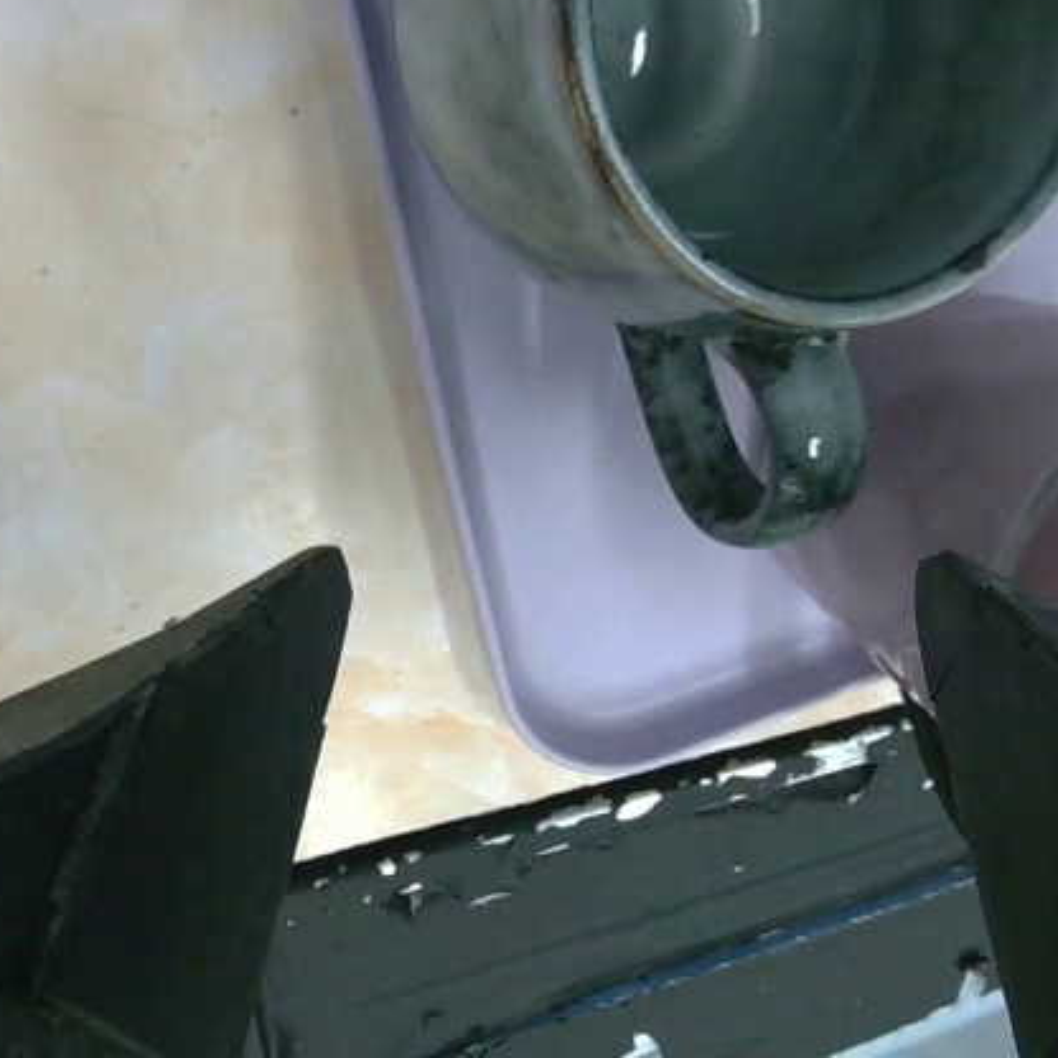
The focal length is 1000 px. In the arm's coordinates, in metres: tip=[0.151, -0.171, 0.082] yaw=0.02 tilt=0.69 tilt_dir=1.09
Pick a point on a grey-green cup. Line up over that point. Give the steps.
Grey-green cup: at (756, 85)
Where the gripper would land: (515, 455)
Gap right in the picture ≈ 0.044 m
Gap up in the picture ≈ 0.074 m
Picture right, in the arm's axes = (cos(yaw), sin(yaw)) = (cos(0.02), sin(0.02)) = (1.000, 0.020)
Picture up, in the arm's axes = (-sin(yaw), cos(yaw)) = (-0.020, 1.000)
Move = gap right × picture right + gap up × picture up = 0.044 × (1.000, 0.020) + 0.074 × (-0.020, 1.000) = (0.043, 0.075) m
Goal = tip + move = (0.151, -0.171) + (0.043, 0.075) = (0.194, -0.096) m
Length of the move = √(0.043² + 0.075²) = 0.086 m
Lined up to begin with (within 0.02 m)? 0.086 ≥ 0.02, so no
